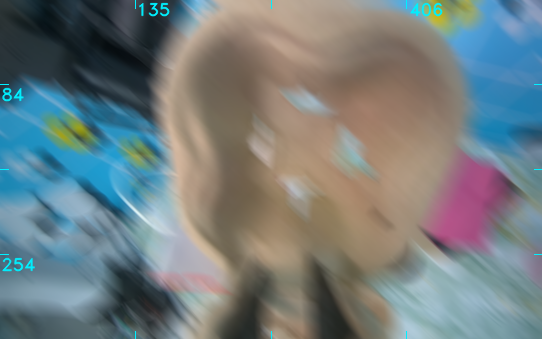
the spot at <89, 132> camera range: 51 cm
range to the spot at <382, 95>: 7 cm
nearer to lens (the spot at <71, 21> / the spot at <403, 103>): the spot at <403, 103>
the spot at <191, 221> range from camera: 7 cm
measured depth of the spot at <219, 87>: 7 cm
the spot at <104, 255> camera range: 57 cm
